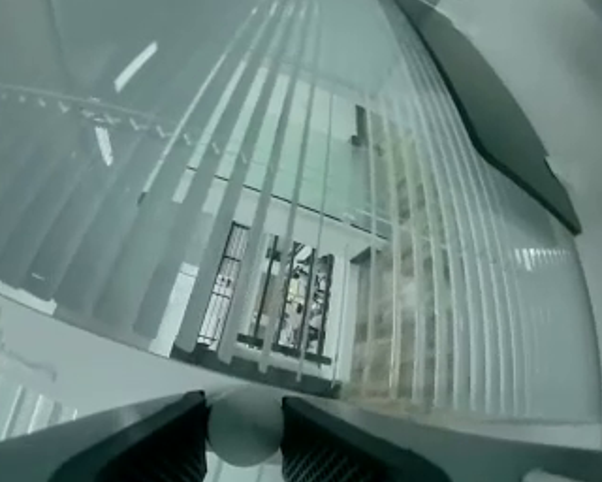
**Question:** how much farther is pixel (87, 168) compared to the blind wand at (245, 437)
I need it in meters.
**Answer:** 0.057

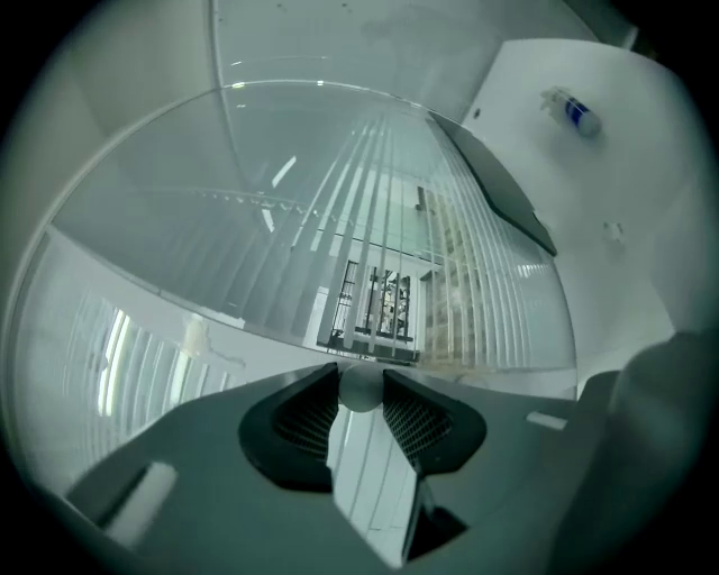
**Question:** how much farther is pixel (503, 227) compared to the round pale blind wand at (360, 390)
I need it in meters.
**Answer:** 0.134

